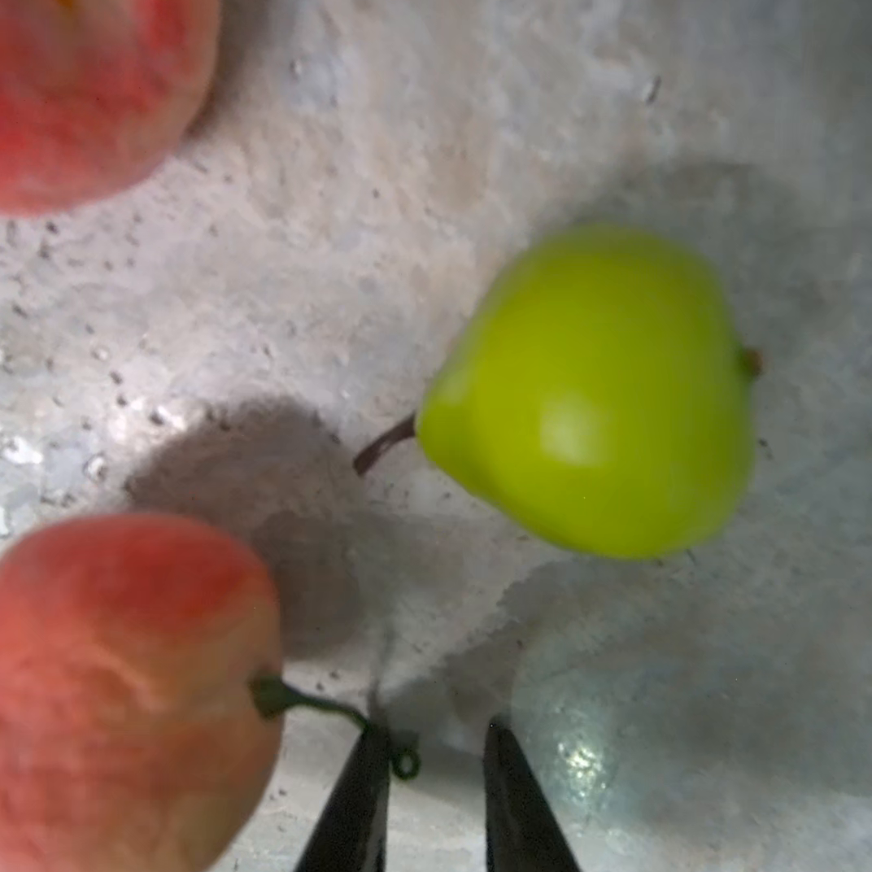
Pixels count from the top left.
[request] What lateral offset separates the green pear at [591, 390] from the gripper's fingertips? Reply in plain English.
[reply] Best guess: 0.6 inches to the right.
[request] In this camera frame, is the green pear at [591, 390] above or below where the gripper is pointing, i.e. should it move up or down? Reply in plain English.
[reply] Shift up, then it points at the green pear at [591, 390].
